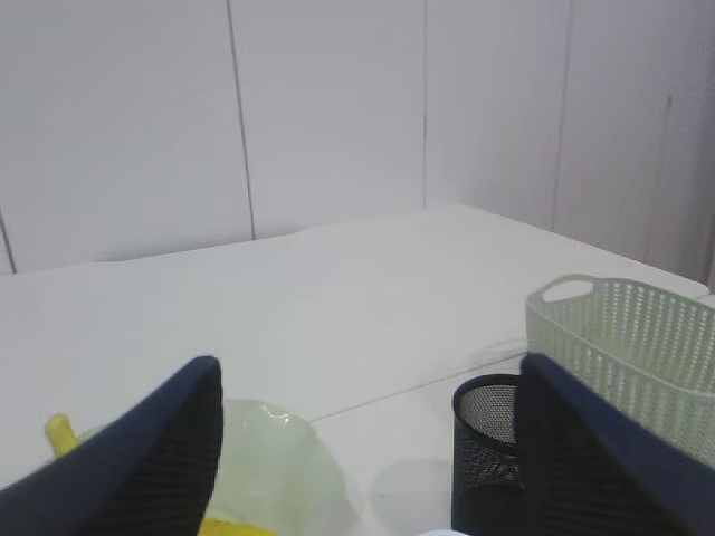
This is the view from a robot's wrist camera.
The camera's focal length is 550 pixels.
In this image, point (293, 210) is behind point (8, 248) by roughly 7 inches.
The depth at point (60, 242) is 36 inches.
Looking at point (345, 160) and point (293, 316), the camera sits closer to point (293, 316).
Relative to the camera, point (493, 137) sits at a depth of 47 inches.
